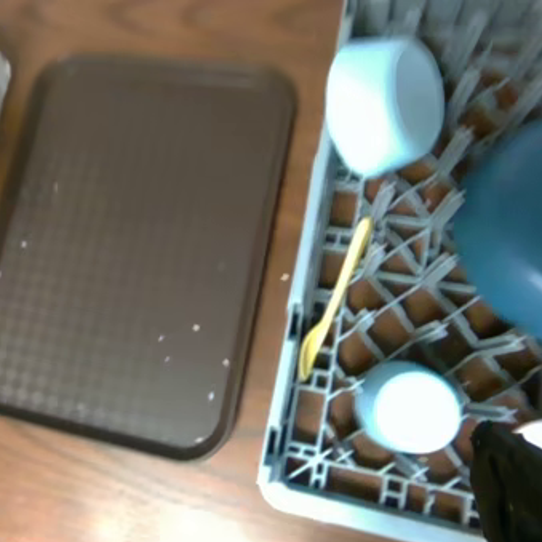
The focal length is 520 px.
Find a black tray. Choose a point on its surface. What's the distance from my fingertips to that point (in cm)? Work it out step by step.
Where the fingertips would meet: at (205, 476), depth ≈ 9.5 cm
Black tray: at (103, 354), depth ≈ 52.6 cm
Forward = object depth - fingertip depth = 52.6 - 9.5 = 43.1 cm
Right of the fingertips ≈ -10.4 cm
Down from the fingertips ≈ 3.5 cm
Distance = √(forward² + right² + down²) = √(43.1² + (-10.4)² + 3.5²) = 44.5 cm
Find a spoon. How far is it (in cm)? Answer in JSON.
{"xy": [362, 237], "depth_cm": 46.9}
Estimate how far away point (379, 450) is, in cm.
45.4
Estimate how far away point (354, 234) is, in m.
0.488
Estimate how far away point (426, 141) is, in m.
0.431
